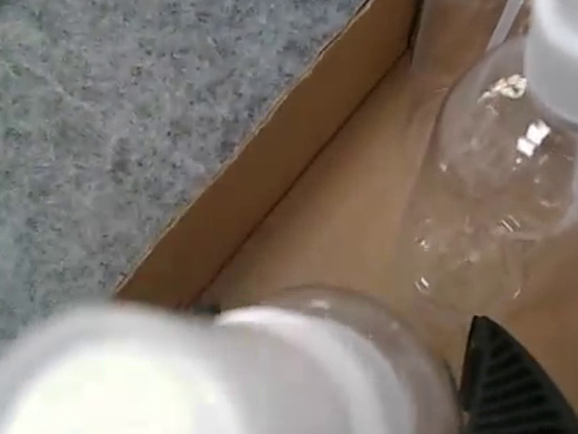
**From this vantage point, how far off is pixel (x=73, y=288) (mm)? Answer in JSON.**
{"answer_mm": 222}

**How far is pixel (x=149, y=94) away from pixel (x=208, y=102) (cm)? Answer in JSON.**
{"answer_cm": 2.4}

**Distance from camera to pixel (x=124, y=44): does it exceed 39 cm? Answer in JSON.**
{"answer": false}

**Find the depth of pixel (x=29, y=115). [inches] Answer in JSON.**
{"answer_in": 9.7}

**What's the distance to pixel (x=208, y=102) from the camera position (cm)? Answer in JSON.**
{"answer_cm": 24.5}

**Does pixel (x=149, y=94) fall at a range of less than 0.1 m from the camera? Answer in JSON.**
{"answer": false}

